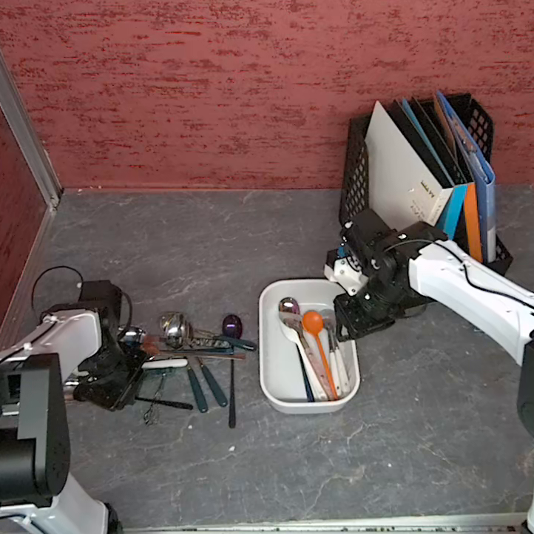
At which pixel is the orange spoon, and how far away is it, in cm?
(312, 322), 99.5 cm
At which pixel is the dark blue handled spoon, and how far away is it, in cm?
(288, 307), 101.4 cm
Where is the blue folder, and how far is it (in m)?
(486, 179), 0.845 m
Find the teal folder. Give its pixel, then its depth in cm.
(453, 194), 82.6 cm
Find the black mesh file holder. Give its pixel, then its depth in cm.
(478, 113), 101.5 cm
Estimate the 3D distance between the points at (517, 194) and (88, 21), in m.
0.974
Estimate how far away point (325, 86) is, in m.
1.047
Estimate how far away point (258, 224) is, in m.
1.176
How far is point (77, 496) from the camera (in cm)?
59.8
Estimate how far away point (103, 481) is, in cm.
83.4
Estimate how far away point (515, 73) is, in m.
1.031
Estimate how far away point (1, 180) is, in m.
1.057
